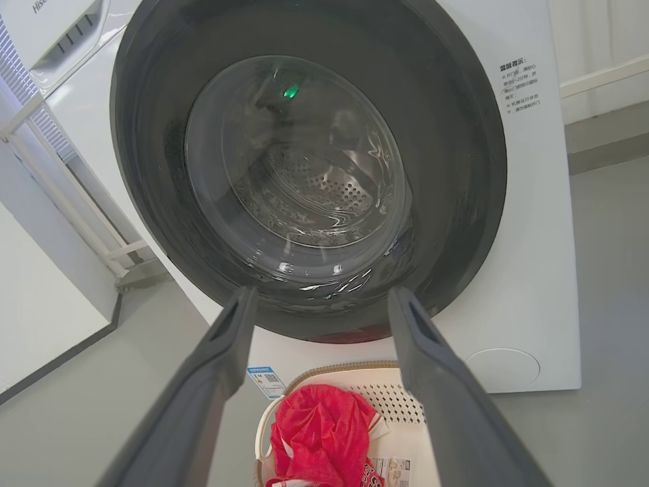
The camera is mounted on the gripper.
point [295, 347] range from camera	57.2 centimeters
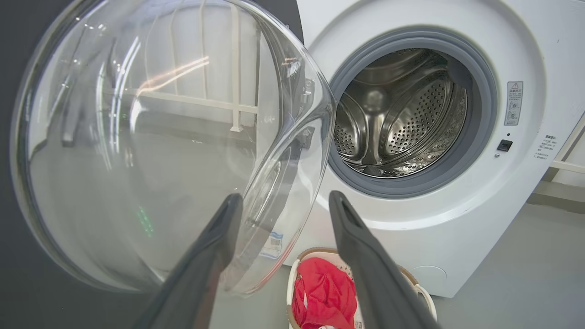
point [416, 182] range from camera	47.9 centimeters
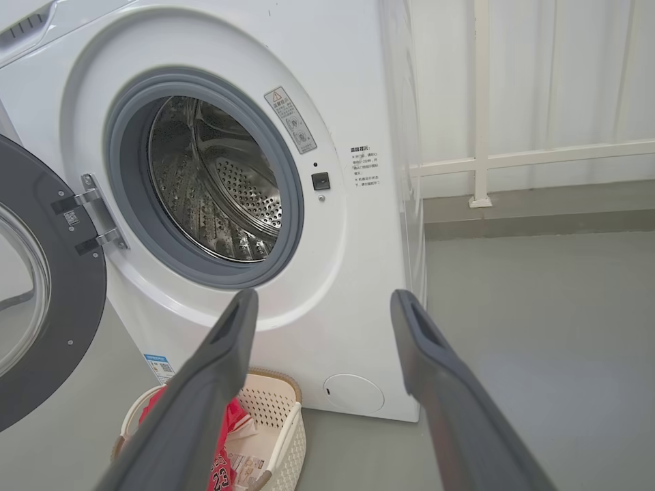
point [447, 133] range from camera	104.0 centimeters
